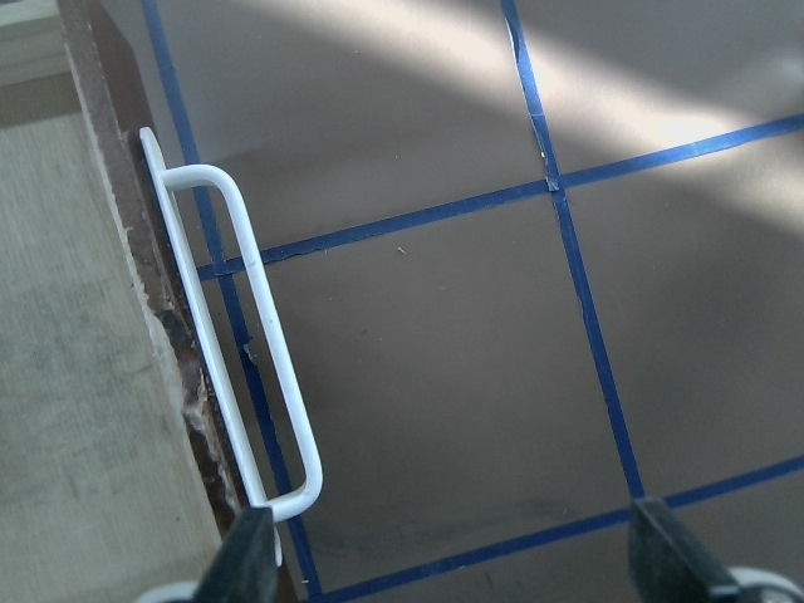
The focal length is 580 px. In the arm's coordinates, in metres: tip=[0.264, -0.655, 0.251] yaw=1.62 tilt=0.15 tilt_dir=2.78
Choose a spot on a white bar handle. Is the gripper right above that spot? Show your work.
White bar handle: at (185, 176)
Where the gripper would land: (405, 399)
Offset right in the image: about -0.099 m
Offset up in the image: about 0.117 m
Image right, in the arm's axes = (cos(yaw), sin(yaw)) = (cos(1.62), sin(1.62)) = (-0.049, 0.999)
Image up, in the arm's axes = (-sin(yaw), cos(yaw)) = (-0.999, -0.049)
Move = offset right * image right + offset up * image up = -0.099 * (-0.049, 0.999) + 0.117 * (-0.999, -0.049) = (-0.112, -0.105) m
Goal = tip + move = (0.264, -0.655) + (-0.112, -0.105) = (0.152, -0.760) m
Distance to move = sqrt((-0.112)^2 + (-0.105)^2) = 0.154 m
Lined up (within 0.02 m)? 0.154 >= 0.02, so no
